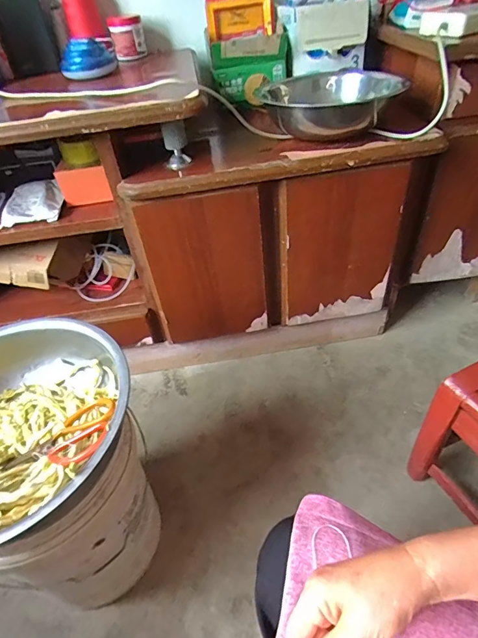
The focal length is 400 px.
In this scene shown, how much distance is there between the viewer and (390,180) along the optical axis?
2.621ft

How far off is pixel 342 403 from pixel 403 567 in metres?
0.70

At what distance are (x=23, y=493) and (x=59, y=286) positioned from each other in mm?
600

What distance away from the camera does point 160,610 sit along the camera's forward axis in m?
0.70

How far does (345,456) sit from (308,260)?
44.5cm

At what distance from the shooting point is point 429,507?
805mm

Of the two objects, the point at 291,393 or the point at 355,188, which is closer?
the point at 355,188

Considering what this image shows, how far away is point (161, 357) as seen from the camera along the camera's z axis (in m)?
1.09

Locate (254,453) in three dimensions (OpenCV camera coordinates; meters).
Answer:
(0.036, 0.305, 0.916)

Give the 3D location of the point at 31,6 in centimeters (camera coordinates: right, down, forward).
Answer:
(-43.1, -64.9, 83.5)

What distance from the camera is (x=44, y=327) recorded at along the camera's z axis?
2.115ft

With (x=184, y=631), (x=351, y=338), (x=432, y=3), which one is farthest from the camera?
(x=351, y=338)

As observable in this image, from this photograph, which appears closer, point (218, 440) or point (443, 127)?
point (443, 127)

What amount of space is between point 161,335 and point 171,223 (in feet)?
1.10

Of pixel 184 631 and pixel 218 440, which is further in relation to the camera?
pixel 218 440

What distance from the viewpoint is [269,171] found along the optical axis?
746 mm

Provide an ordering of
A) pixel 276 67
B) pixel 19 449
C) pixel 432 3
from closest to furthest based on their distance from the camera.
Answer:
pixel 19 449 < pixel 432 3 < pixel 276 67

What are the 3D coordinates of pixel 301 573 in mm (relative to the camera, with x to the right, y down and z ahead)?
(57, 235, 372)

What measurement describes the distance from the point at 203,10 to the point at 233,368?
2.805ft

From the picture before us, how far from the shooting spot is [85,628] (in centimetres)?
69.2

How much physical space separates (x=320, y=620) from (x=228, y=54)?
3.244ft

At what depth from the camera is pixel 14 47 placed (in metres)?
0.88

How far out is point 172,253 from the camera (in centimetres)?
84.9
